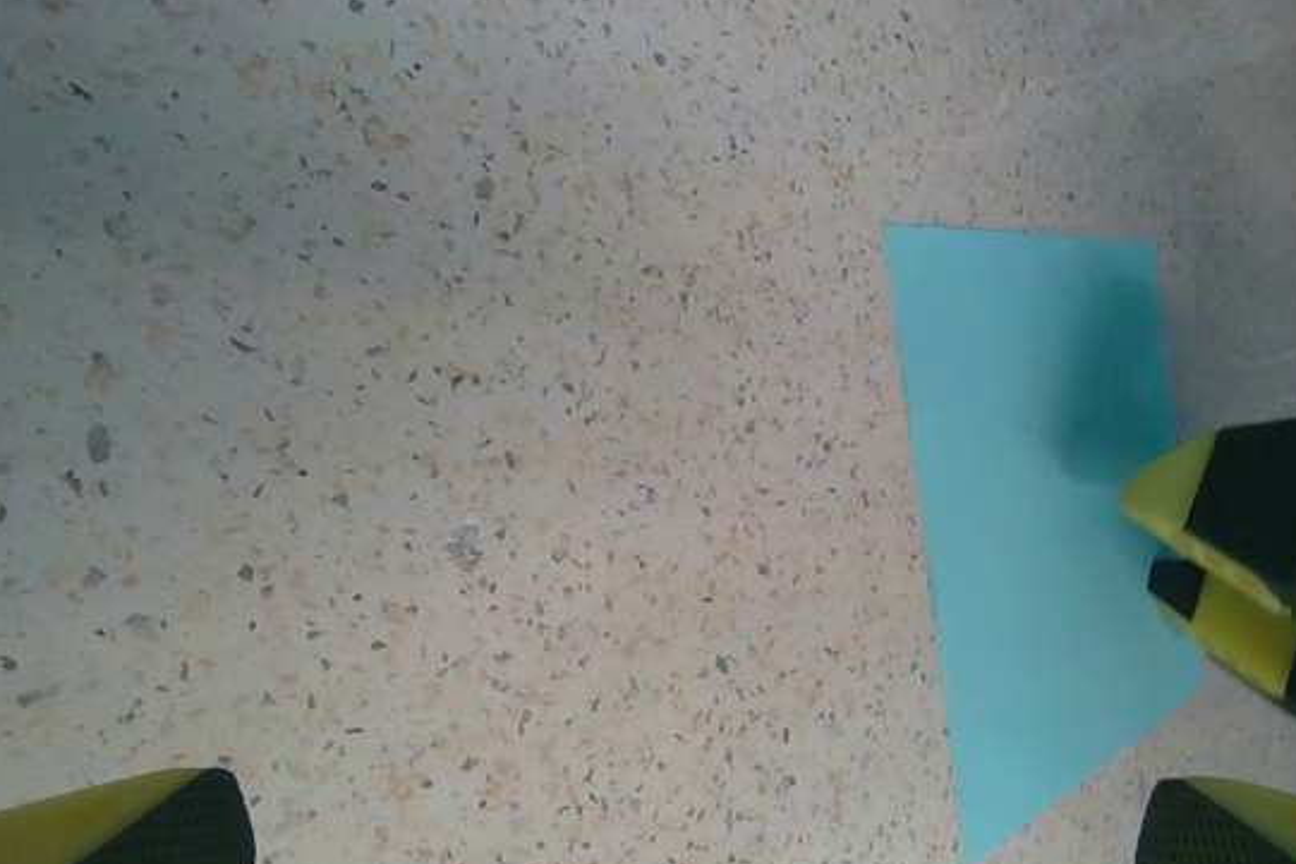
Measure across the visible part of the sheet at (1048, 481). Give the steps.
True span ≈ 19.6 cm
Edges: (1018, 232), (1085, 776)
Apparent span = √((1085 - 1018)² + (776 - 232)²) = 548 px
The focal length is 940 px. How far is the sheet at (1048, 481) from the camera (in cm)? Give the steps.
Distance from the camera = focal length × true span / apparent span = 940 × 19.6 / 548 = 33.6 cm
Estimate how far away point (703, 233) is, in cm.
22.6
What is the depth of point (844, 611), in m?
0.252
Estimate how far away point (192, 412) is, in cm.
14.9
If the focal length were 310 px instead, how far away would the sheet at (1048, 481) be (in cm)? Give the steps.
Distance from the camera = focal length × true span / apparent span = 310 × 19.6 / 548 = 11.1 cm
